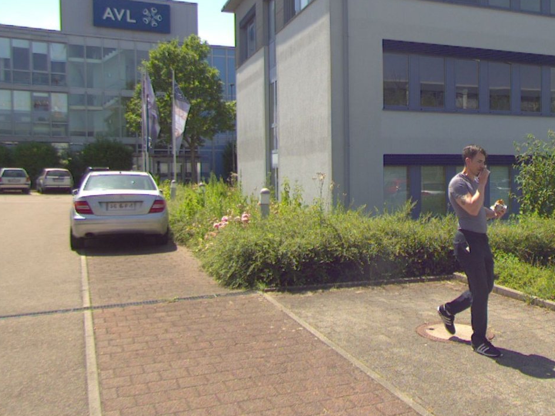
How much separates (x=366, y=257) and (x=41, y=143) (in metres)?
39.0

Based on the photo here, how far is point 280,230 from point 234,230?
72 centimetres

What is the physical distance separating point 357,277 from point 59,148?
42667 mm

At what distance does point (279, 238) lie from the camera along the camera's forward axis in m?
7.75

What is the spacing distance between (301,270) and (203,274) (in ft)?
4.99

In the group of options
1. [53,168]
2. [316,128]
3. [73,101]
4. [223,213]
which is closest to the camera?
[223,213]

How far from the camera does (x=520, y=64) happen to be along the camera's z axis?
57.9 feet

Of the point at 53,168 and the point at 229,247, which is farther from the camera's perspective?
the point at 53,168

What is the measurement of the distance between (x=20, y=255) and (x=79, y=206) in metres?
1.26

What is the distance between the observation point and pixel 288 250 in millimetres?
7424

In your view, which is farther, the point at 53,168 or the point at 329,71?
the point at 53,168

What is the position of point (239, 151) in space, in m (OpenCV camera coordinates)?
(-1.70, -2.59, 28.27)

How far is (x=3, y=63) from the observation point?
149 ft

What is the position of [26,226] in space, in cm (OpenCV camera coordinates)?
(-641, 43, 1643)

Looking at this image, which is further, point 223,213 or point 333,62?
point 333,62

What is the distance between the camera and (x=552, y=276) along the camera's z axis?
7.02 m

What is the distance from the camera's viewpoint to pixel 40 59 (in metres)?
51.1

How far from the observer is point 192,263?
30.7 ft

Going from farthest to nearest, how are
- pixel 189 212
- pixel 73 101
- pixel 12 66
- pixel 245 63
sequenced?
pixel 73 101
pixel 12 66
pixel 245 63
pixel 189 212

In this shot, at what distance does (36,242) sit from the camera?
503 inches

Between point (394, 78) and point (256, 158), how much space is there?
9375mm

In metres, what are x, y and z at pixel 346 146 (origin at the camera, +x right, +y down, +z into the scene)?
(1.93, -1.65, 15.99)

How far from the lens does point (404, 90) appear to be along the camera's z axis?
16822 mm
